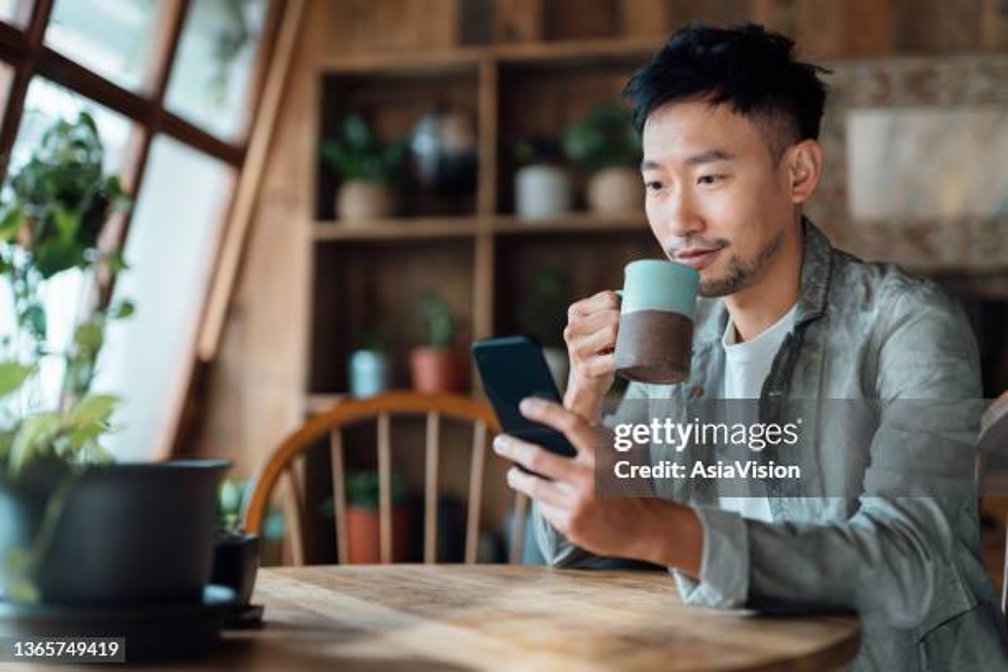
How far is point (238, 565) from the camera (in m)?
1.04
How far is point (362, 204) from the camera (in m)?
3.62
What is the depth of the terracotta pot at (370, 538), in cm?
350.2
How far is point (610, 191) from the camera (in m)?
3.43
